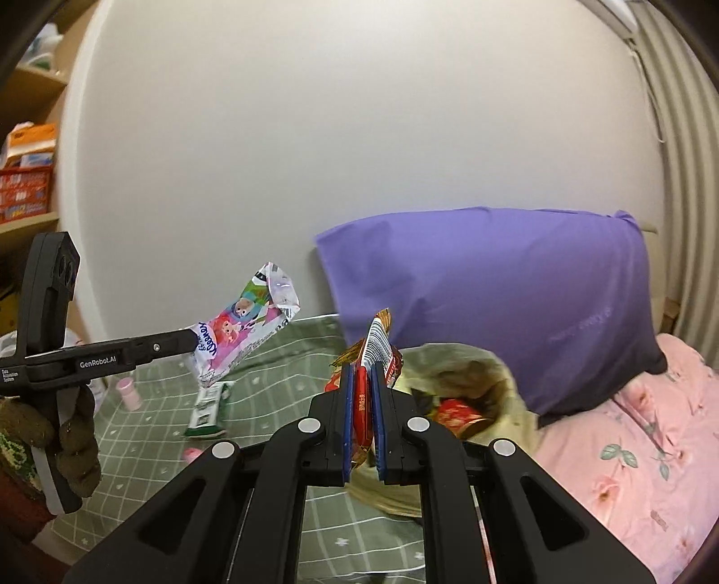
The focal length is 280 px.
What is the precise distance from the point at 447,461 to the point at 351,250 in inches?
17.73

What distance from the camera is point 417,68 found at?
0.431 meters

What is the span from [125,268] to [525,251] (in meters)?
0.852

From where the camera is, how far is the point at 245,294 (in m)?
0.203

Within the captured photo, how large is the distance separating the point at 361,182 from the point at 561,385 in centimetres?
62.9

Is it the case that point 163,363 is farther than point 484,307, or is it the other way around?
point 163,363

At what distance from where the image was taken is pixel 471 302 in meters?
0.456

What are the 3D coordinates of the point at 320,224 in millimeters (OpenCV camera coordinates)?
(-75, -148, 514)

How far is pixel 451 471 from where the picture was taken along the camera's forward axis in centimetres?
5.6

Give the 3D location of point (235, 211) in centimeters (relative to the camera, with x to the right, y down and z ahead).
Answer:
(-23.5, -17.3, 47.1)

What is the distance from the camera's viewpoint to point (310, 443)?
2.88 inches

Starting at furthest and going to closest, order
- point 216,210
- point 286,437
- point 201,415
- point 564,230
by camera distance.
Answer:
point 564,230
point 216,210
point 201,415
point 286,437

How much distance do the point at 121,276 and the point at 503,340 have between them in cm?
82.3

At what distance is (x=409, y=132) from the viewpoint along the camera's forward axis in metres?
0.481

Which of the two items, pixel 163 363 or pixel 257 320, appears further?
pixel 163 363

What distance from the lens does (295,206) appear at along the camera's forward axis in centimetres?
49.2

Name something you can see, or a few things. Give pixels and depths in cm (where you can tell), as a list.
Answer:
- small pink toy (193, 455)
- green-and-white packet (208, 407): 42.9 cm
- open trash bag (472, 400): 32.9 cm
- pink bottle (128, 393): 44.7 cm
- purple pillow (494, 301): 46.4 cm

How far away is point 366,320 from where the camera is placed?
471 millimetres
